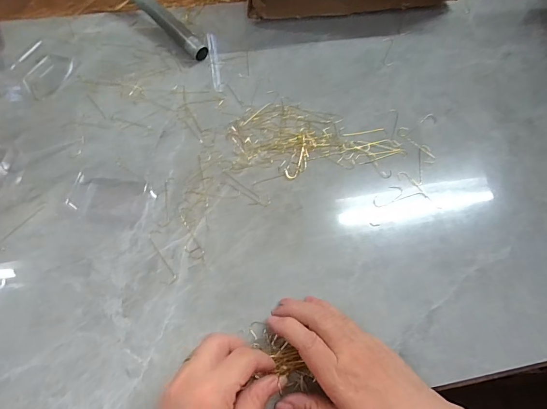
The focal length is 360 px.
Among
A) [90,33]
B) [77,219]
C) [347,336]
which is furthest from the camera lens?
[90,33]

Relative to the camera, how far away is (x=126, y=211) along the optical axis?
393 mm

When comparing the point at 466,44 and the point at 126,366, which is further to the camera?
the point at 466,44

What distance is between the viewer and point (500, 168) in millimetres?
450

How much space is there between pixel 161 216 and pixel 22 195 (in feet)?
0.526

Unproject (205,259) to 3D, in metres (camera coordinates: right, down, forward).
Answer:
(-0.070, 0.057, 0.369)

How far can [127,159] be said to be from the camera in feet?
1.410

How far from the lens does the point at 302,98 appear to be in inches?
19.54

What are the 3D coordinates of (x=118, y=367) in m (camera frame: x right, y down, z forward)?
(-0.137, 0.145, 0.317)

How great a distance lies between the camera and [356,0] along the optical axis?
592mm

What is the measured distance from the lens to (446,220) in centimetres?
40.8

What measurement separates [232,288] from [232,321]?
3.1 cm

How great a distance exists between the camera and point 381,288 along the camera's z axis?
14.19 inches

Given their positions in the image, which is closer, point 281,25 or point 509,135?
point 509,135

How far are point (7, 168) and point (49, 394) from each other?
0.258m

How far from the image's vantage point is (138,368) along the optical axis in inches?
12.51

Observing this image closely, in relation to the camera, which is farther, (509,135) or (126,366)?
(509,135)

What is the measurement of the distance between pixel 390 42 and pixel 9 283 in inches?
23.49

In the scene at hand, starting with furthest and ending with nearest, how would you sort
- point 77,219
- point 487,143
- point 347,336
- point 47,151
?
1. point 487,143
2. point 47,151
3. point 77,219
4. point 347,336

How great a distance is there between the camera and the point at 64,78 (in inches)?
19.64

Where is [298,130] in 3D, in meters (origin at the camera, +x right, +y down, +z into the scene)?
(0.033, -0.095, 0.461)

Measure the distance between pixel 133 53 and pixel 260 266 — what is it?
1.267 feet

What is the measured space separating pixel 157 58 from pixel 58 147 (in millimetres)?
196
